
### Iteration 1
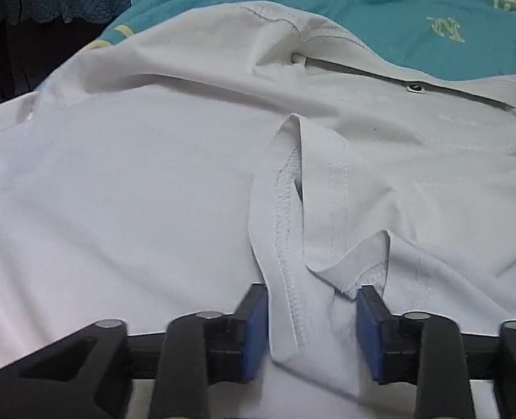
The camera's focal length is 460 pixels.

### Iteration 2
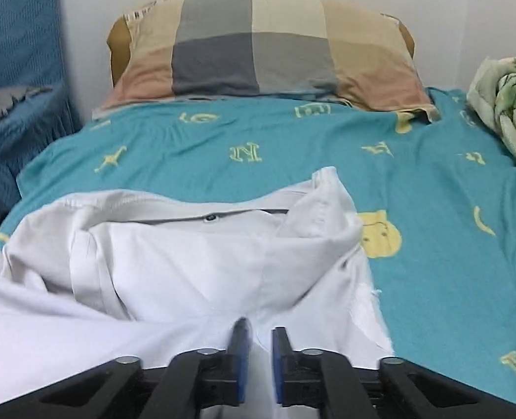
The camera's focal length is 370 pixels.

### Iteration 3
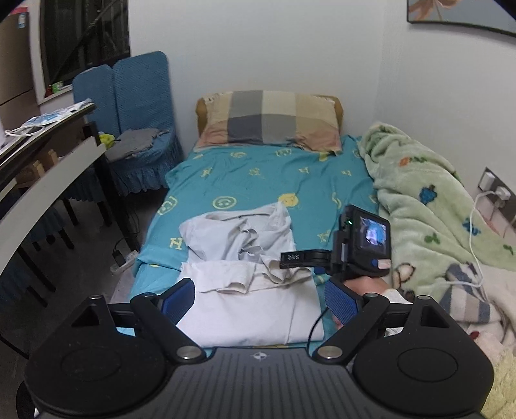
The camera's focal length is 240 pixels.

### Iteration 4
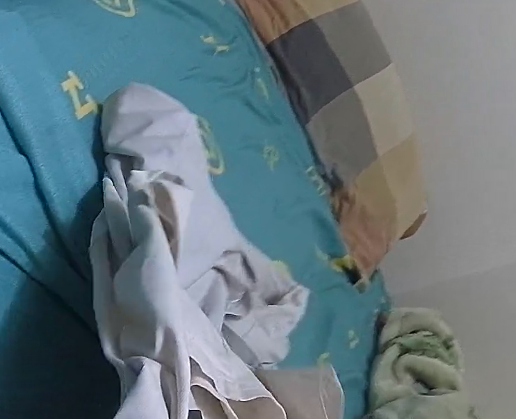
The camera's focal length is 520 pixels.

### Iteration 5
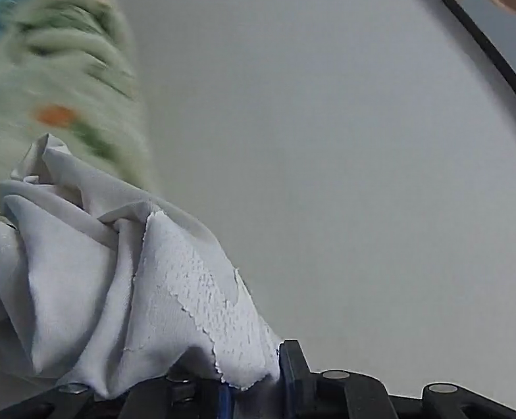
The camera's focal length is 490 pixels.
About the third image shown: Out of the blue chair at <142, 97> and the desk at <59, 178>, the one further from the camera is the blue chair.
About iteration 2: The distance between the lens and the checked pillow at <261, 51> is 29 inches.
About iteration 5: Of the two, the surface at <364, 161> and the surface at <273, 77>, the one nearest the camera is the surface at <364, 161>.
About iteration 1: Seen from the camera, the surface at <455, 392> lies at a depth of 3 inches.
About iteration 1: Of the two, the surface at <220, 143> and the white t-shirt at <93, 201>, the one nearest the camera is the white t-shirt at <93, 201>.
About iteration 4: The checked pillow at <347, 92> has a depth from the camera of 43 inches.
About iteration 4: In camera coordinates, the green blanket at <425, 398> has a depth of 32 inches.
